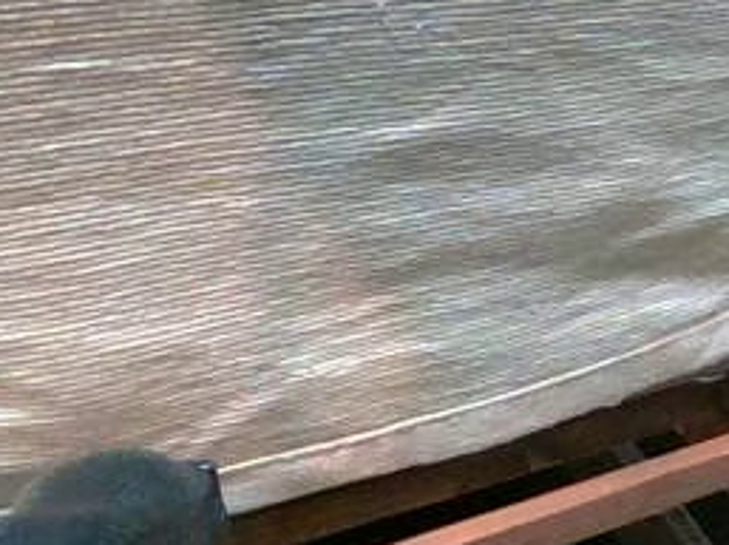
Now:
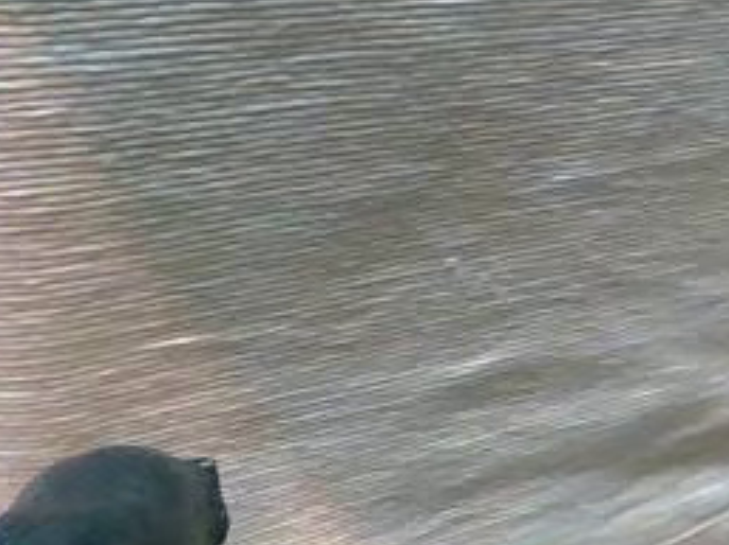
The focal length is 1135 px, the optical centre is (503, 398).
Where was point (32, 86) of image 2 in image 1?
out of view
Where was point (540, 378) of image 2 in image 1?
[481, 155]
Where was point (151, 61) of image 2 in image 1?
out of view
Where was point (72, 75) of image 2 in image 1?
out of view
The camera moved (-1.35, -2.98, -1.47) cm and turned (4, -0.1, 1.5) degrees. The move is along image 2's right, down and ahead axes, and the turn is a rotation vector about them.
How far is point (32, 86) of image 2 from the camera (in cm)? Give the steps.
In image 1: out of view, so can't triangulate
Estimated depth ≈ 17.2 cm
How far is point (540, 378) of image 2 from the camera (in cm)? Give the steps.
In image 1: (481, 155)
Lens distortion: small
Without the rotation = (481, 155) rotated by (-4, 0.1, -1.5) degrees = (478, 237)
Parallax in y = 237 − 378 = -141 px
Pixels from centre = 237 − 398 = -161 px
Depth = (focal length × move down − pixels from centre × move ahead) ÷ parallax = (1135 × (-2.98) − (-161) × (-1.47)) ÷ (-141) = (-3382.3 − 236.67) ÷ (-141) = -3618.97 ÷ (-141) = 25.7 cm
